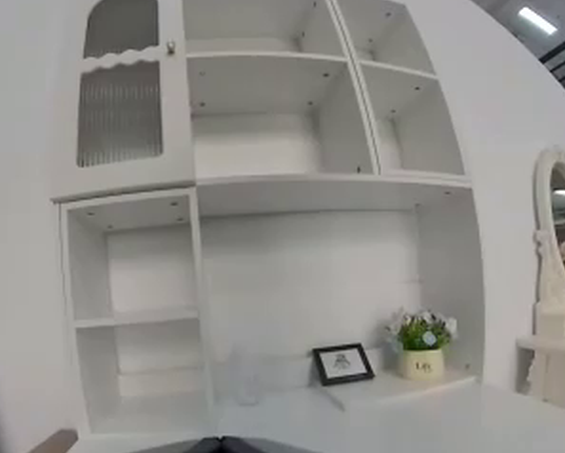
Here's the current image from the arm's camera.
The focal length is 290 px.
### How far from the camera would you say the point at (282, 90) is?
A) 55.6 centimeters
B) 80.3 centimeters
B

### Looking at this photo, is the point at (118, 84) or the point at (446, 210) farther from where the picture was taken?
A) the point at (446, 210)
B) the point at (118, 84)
A

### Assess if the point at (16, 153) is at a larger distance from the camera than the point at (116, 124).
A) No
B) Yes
B

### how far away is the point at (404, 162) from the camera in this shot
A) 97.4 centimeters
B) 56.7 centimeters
A

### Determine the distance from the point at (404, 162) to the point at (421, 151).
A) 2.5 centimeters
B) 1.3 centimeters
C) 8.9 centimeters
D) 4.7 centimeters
C

